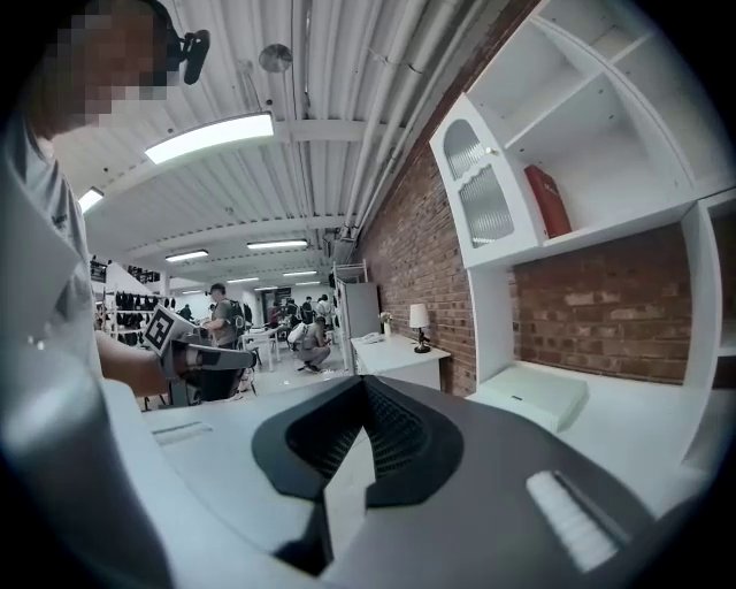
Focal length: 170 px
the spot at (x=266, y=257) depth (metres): 4.0
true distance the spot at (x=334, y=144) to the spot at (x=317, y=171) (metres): 0.5
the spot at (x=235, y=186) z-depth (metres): 1.8
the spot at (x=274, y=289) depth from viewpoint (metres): 4.2
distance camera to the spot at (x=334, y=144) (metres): 1.6
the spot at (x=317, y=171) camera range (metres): 2.0
